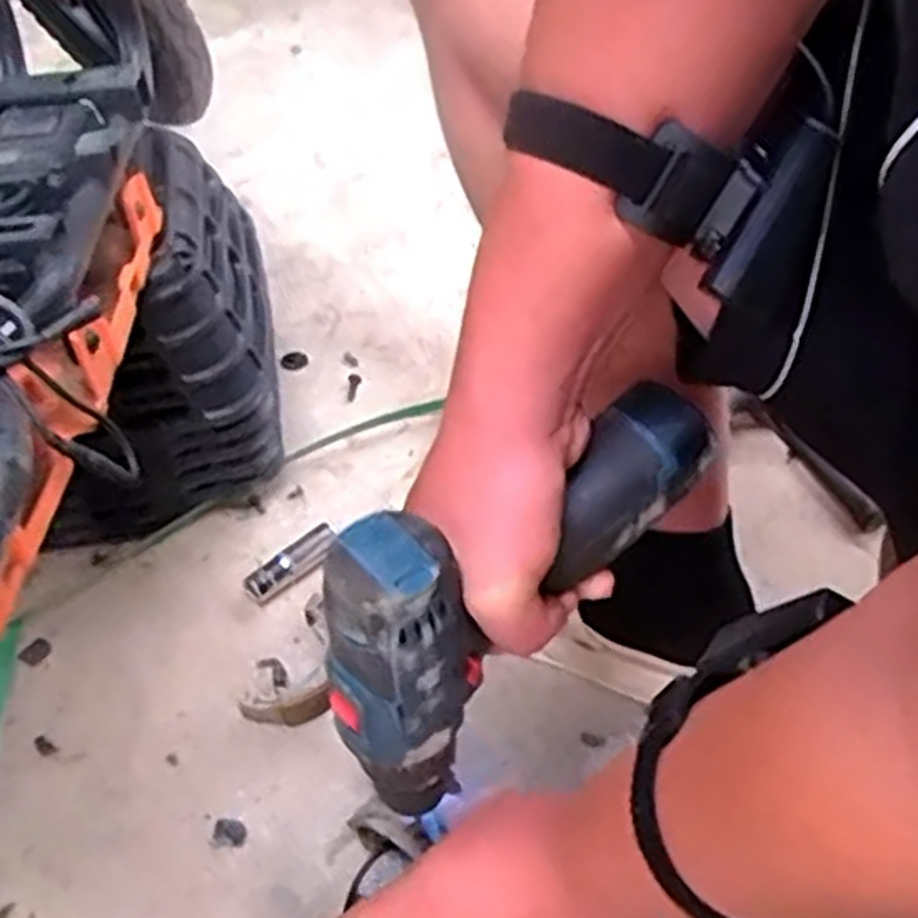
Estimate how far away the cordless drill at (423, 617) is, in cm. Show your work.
Endpoints: (675, 390), (366, 775)
Physical size ≈ 21.2 cm
Apparent size = √((675 − 366)² + (775 − 390)²) = 494 px
Focal length ≈ 980 px
Distance from the camera = focal length × physical size / apparent size = 980 × 21.2 / 494 = 42.1 cm
